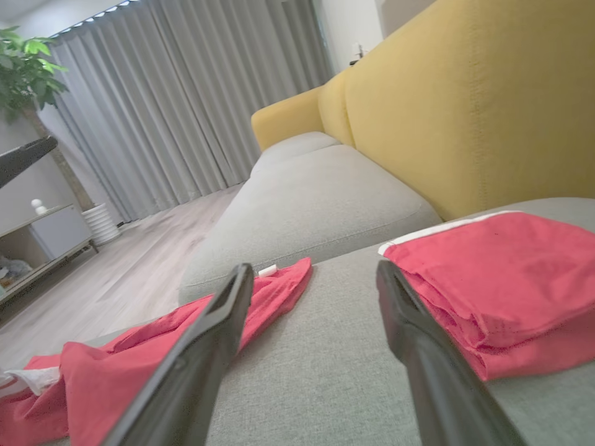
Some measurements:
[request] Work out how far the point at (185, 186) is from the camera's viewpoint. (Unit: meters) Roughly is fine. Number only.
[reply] 3.69
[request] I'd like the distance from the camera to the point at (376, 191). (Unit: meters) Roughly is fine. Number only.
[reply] 0.68
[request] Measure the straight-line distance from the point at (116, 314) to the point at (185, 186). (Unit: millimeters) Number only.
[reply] 2453
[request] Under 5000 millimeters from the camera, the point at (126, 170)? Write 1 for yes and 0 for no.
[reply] 1
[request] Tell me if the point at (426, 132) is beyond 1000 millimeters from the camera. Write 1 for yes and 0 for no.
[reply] 0
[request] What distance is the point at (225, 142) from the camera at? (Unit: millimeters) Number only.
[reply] 3556
